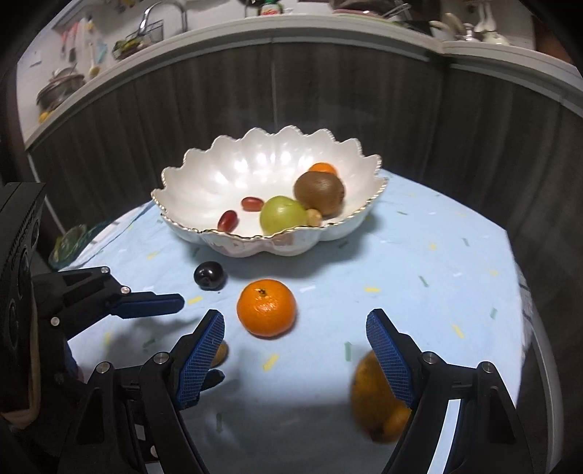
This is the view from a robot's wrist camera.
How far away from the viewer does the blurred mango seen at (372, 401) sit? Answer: 10.5 cm
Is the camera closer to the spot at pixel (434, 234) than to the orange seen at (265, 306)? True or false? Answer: false
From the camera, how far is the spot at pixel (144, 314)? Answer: 13.4 cm
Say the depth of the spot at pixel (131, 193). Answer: 62.6 cm
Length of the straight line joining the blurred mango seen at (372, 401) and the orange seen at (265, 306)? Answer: 9.8 cm
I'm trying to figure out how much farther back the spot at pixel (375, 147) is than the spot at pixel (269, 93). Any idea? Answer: 9.7 cm
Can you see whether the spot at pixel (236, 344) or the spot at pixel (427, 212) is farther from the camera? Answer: the spot at pixel (427, 212)
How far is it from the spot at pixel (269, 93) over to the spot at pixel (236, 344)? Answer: 53.6 cm
